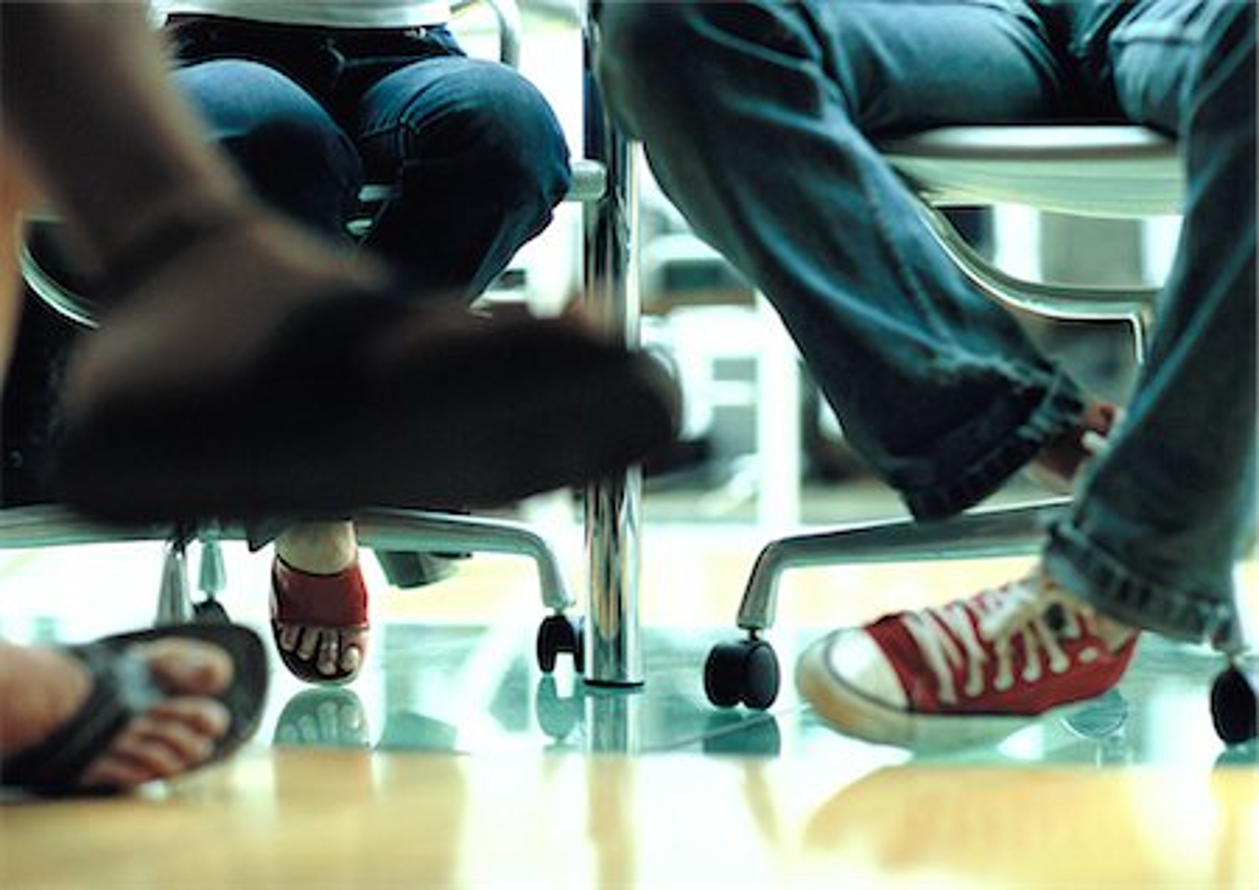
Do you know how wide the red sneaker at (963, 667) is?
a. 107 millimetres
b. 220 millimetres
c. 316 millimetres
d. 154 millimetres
a
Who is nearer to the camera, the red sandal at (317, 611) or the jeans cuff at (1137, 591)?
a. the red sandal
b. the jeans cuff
b
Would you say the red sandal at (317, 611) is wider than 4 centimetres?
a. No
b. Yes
b
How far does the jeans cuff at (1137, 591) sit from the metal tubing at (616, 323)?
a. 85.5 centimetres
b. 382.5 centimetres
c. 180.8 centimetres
a
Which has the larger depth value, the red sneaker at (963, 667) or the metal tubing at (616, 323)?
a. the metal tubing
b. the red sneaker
a
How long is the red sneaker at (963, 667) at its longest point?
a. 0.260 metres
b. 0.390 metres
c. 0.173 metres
a
